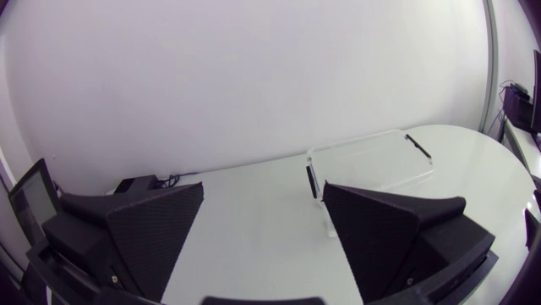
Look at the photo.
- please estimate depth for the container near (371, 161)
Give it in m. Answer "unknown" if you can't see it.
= 0.500
